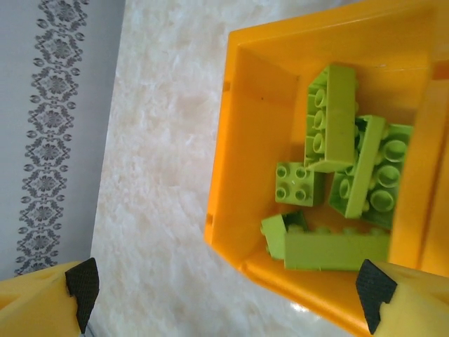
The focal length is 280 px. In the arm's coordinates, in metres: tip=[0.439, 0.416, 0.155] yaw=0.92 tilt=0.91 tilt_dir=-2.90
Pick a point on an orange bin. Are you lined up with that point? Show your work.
Orange bin: at (395, 41)
Where the gripper would land if lowered straight down: (347, 237)
Error right in the picture ≈ 0.035 m
Error up in the picture ≈ 0.102 m
Picture right, in the arm's axes = (cos(yaw), sin(yaw)) = (cos(0.92), sin(0.92)) = (0.606, 0.796)
Picture up, in the arm's axes = (-sin(yaw), cos(yaw)) = (-0.796, 0.606)
Move = error right × picture right + error up × picture up = 0.035 × (0.606, 0.796) + 0.102 × (-0.796, 0.606) = (-0.060, 0.090) m
Goal = tip + move = (0.439, 0.416) + (-0.060, 0.090) = (0.379, 0.506) m
Distance to move = √((-0.060)² + 0.090²) = 0.108 m
Lined up (within 0.02 m)? 0.108 ≥ 0.02, so no
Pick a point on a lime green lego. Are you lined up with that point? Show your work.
Lime green lego: at (331, 98)
Where the gripper would land if lowered straight down: (347, 237)
Error right in the picture ≈ -0.003 m
Error up in the picture ≈ 0.085 m
Picture right, in the arm's axes = (cos(yaw), sin(yaw)) = (cos(0.92), sin(0.92)) = (0.606, 0.796)
Picture up, in the arm's axes = (-sin(yaw), cos(yaw)) = (-0.796, 0.606)
Move = error right × picture right + error up × picture up = -0.003 × (0.606, 0.796) + 0.085 × (-0.796, 0.606) = (-0.069, 0.049) m
Goal = tip + move = (0.439, 0.416) + (-0.069, 0.049) = (0.370, 0.465) m
Distance to move = √((-0.069)² + 0.049²) = 0.085 m
Lined up (within 0.02 m)? 0.085 ≥ 0.02, so no
